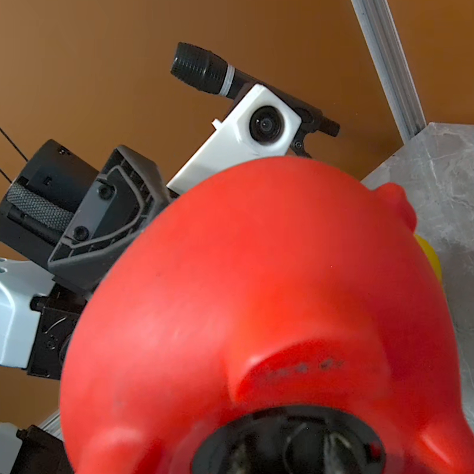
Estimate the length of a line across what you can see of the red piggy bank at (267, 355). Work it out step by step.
Physical span ≈ 9.2 cm
Opposite edges: (63, 374), (455, 339)
Apparent span = √((455 - 63)² + (374 - 339)²) = 394 px
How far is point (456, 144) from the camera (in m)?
0.687
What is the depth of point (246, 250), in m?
0.085
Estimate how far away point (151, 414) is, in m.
0.079
